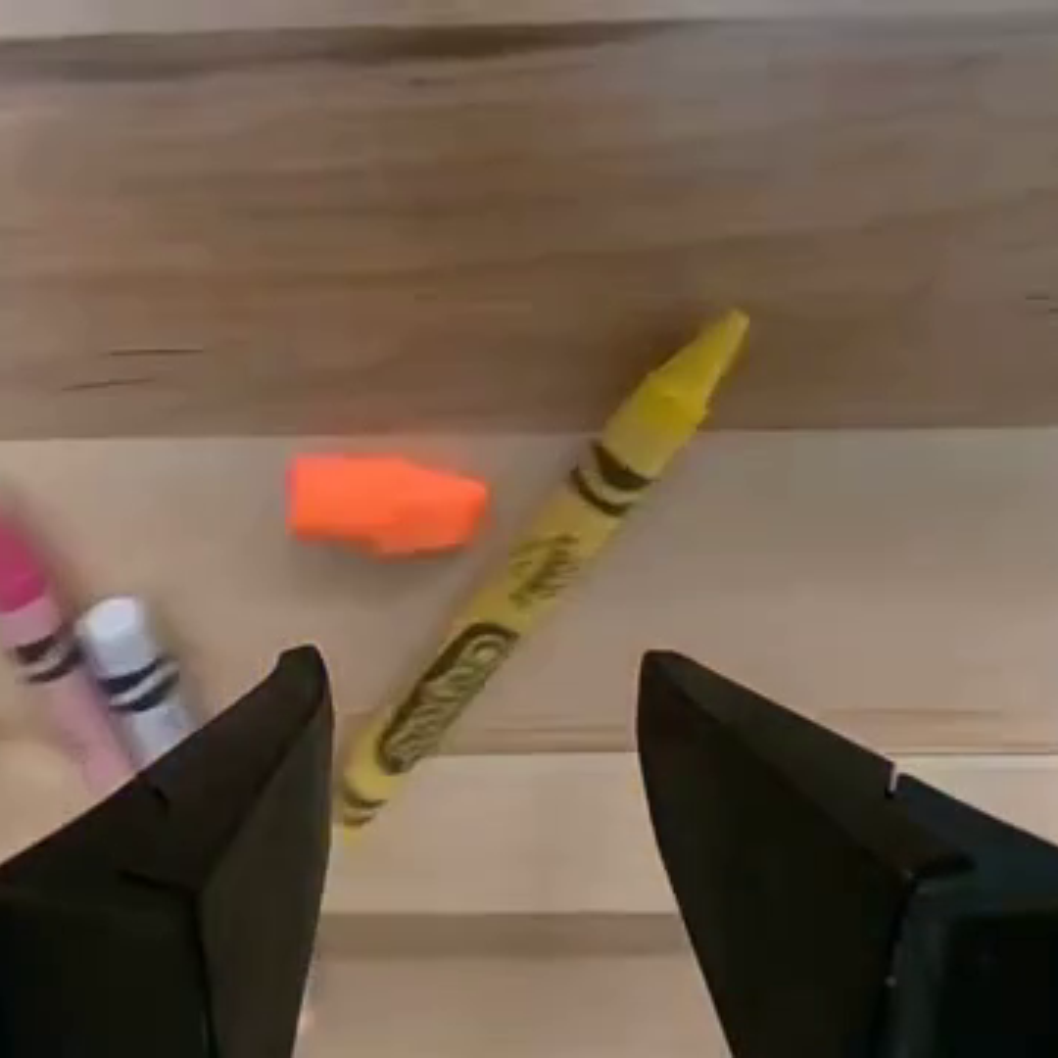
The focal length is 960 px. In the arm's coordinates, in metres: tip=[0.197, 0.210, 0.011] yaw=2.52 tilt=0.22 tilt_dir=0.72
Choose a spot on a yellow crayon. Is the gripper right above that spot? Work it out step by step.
Yellow crayon: at (533, 577)
Spot straight below the gripper: (497, 601)
Offset right in the image: about 0.005 m
Offset up in the image: about 0.003 m
Image right, in the arm's axes = (cos(yaw), sin(yaw)) = (cos(2.52), sin(2.52)) = (-0.813, 0.582)
Image up, in the arm's axes = (-sin(yaw), cos(yaw)) = (-0.582, -0.813)
Move = offset right * image right + offset up * image up = 0.005 * (-0.813, 0.582) + 0.003 * (-0.582, -0.813) = (-0.006, 0.000) m
Target = tip + move = (0.197, 0.210) + (-0.006, 0.000) = (0.191, 0.210) m
Length of the move = sqrt((-0.006)^2 + 0.000^2) = 0.006 m
Lined up (within 0.02 m)? 0.006 < 0.02, so yes
